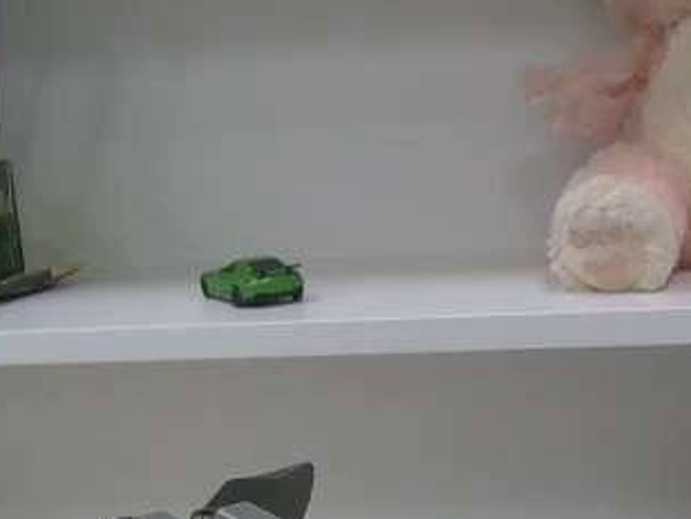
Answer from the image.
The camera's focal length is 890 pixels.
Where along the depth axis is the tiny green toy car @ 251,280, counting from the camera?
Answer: 488 mm.
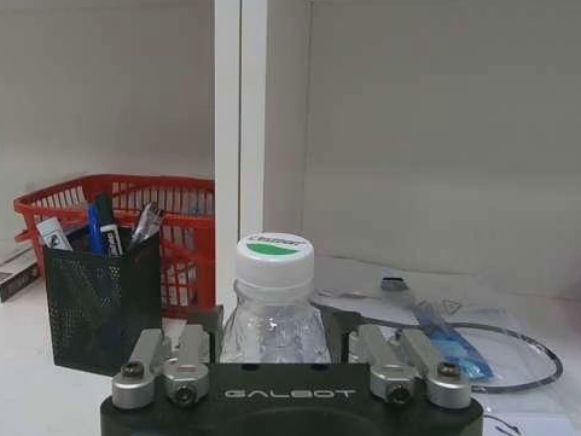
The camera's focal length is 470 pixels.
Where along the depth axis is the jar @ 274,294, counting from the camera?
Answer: 184 mm.
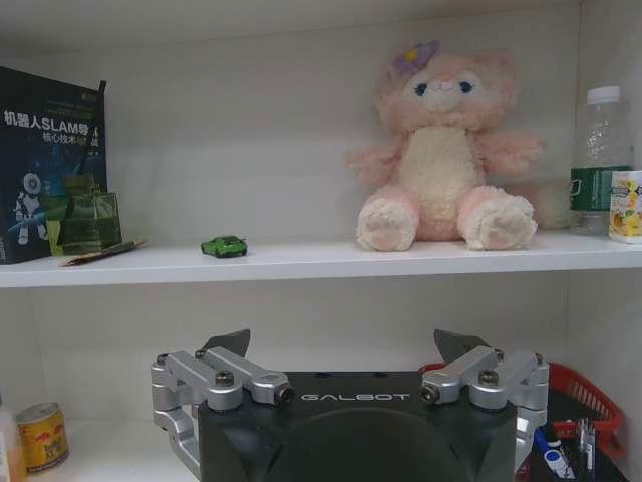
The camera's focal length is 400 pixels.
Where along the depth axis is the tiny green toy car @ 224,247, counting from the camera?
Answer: 475 mm.
